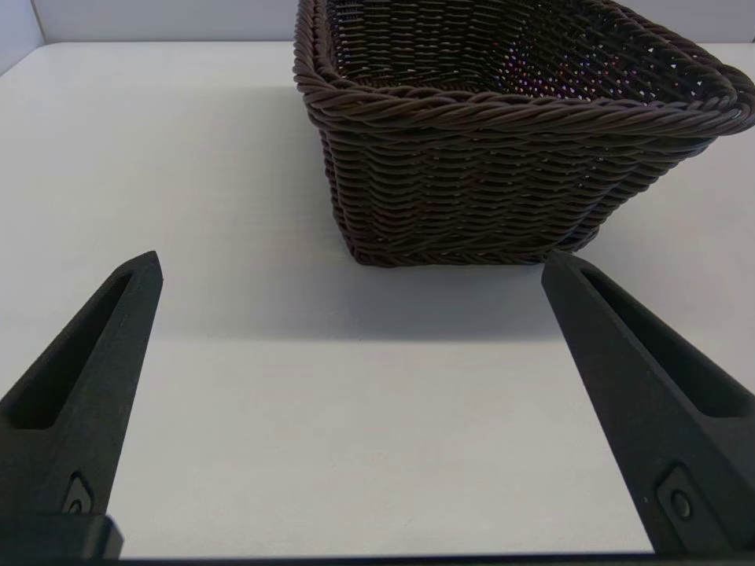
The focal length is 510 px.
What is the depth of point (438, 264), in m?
0.286
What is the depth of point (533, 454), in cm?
19.8
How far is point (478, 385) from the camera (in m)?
0.223
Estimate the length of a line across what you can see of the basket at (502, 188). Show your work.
True size ≈ 16.6 cm
Edge pixels: (319, 133), (735, 133)
Size in pixels = 735 - 319 = 416 px
